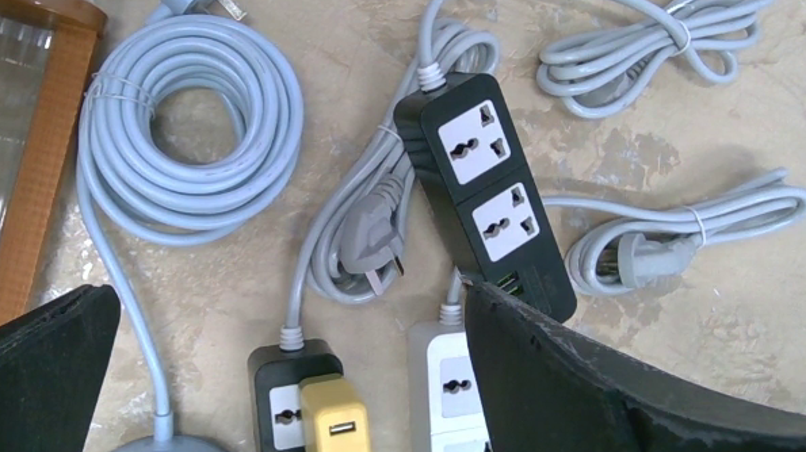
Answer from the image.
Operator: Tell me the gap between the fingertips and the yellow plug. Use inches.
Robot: 5.6
